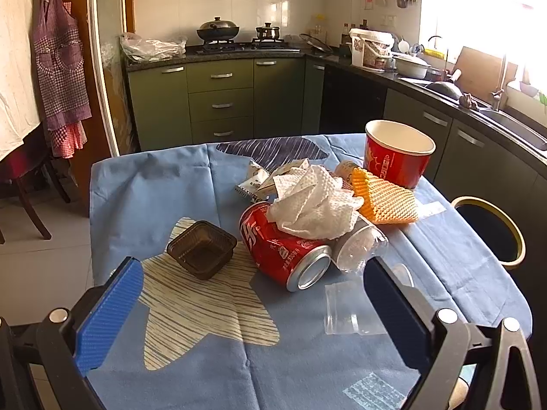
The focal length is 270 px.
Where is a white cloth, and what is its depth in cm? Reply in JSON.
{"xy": [311, 205], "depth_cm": 29.0}
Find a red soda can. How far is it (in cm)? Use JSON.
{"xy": [292, 260], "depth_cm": 26.0}
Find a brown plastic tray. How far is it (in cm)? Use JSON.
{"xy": [203, 246], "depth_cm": 34.8}
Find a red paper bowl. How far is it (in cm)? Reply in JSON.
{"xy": [398, 151], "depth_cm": 36.2}
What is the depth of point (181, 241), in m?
0.327
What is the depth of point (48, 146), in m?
1.251
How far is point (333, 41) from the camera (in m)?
2.095
